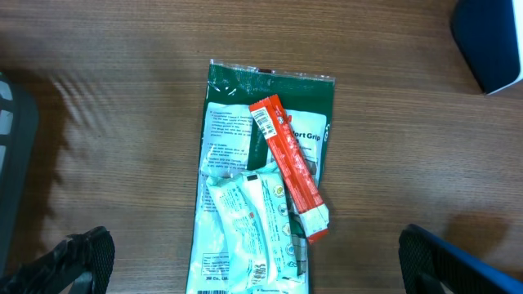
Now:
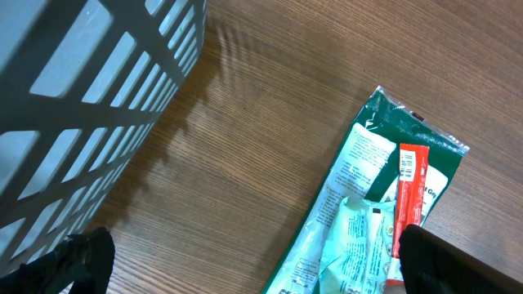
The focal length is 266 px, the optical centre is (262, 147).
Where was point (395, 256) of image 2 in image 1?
[297, 212]
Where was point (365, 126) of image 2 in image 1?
[218, 101]
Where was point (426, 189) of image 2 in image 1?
[303, 134]
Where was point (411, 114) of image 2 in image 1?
[257, 71]
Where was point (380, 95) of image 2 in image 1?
[216, 67]
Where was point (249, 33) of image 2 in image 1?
[77, 68]
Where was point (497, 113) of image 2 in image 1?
[351, 32]
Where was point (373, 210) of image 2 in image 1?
[248, 178]
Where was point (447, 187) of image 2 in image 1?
[330, 124]
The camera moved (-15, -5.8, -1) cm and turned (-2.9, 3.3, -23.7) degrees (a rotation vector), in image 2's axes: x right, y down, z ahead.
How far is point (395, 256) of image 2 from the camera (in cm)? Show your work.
Same point in image 1: (297, 212)
Lens distortion: small
Corrected for the turn = (297, 212) rotated by (2.9, -3.3, 23.7) degrees = (256, 203)
Shift in x = 256 - 395 = -139 px
Pixels from centre = 256 - 262 = -6 px
Depth = (focal length * move right - pixels from centre * move ahead) / shift = (266 * (-15) - (-6) * (-1)) / (-139) = (-3990 - 6) / (-139) = -3996 / (-139) = 28.7 cm
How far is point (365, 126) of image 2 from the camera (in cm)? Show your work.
Same point in image 1: (218, 101)
Lens distortion: small
Corrected for the turn = (218, 101) rotated by (2.9, -3.3, 23.7) degrees = (227, 70)
Shift in x = 227 - 365 = -138 px
Pixels from centre = 227 - 262 = -35 px
Depth = (focal length * move right - pixels from centre * move ahead) / shift = (266 * (-15) - (-35) * (-1)) / (-138) = (-3990 - 35) / (-138) = -4025 / (-138) = 29.2 cm
